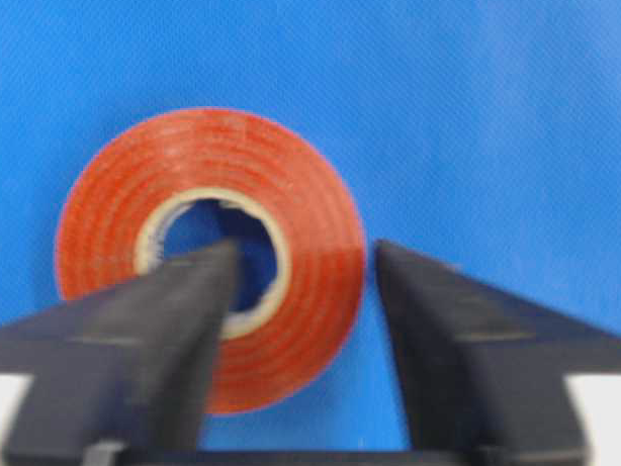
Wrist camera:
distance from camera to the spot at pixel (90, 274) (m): 0.150
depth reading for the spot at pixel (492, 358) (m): 0.090
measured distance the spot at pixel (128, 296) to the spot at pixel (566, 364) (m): 0.072
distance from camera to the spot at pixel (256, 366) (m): 0.152
